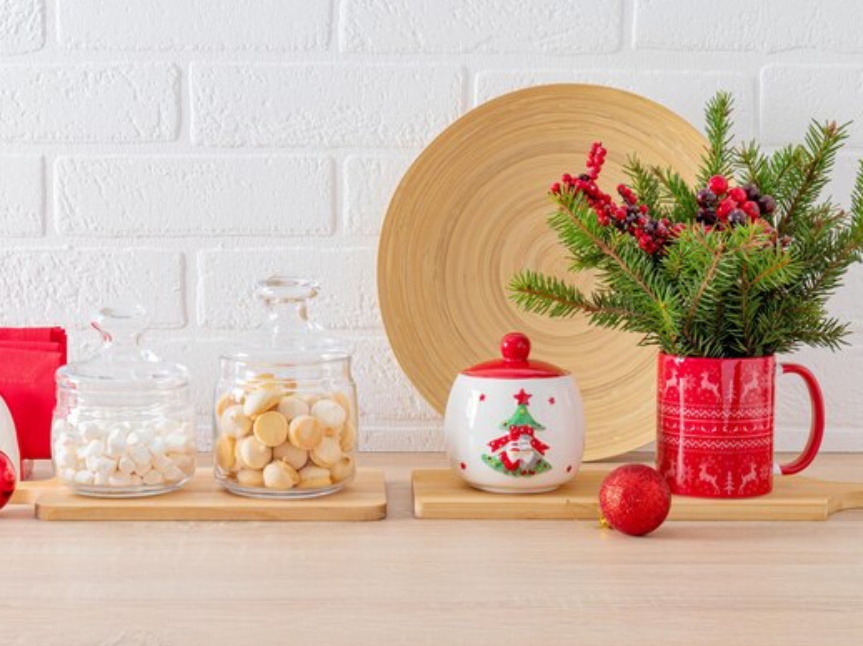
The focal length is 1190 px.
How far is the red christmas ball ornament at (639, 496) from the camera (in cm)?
98.1
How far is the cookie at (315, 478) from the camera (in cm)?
107.5
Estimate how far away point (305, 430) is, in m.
1.061
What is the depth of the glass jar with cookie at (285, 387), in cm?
108.6
